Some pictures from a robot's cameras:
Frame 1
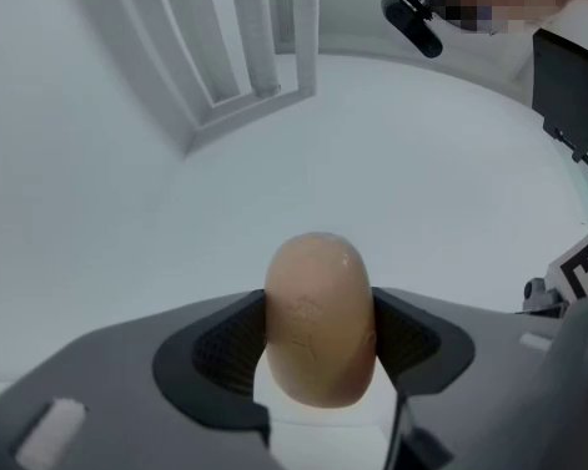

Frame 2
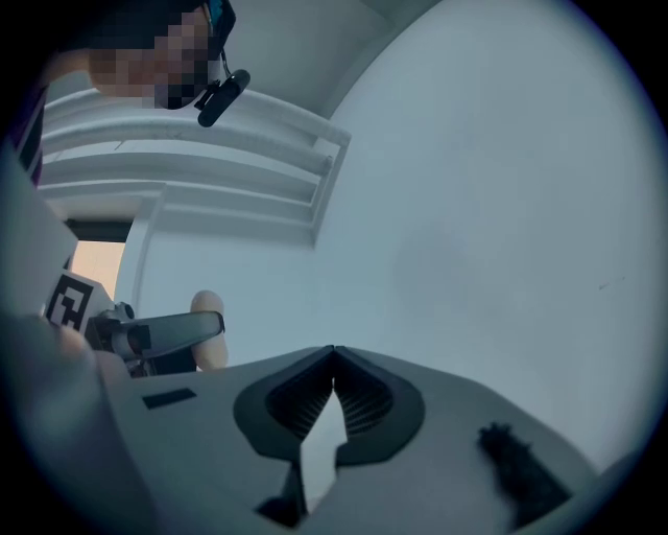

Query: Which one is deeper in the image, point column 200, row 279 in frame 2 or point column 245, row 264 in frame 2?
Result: point column 245, row 264 in frame 2
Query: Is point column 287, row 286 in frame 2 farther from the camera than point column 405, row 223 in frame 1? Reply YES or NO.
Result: YES
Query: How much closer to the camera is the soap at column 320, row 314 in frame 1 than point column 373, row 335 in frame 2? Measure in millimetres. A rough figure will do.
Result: 463mm
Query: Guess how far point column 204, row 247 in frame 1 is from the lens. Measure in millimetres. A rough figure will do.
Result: roughly 631mm
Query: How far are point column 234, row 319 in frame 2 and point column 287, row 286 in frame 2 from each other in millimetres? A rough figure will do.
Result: roughly 329mm
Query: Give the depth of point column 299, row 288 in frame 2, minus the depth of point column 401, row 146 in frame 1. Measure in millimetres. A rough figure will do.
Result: 257mm
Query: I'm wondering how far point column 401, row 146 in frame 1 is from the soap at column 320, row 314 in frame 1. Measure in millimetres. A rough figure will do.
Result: roughly 815mm
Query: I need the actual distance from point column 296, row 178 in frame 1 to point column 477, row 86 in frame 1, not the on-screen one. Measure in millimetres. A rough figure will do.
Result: roughly 1604mm
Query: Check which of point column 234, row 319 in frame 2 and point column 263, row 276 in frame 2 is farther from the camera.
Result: point column 263, row 276 in frame 2
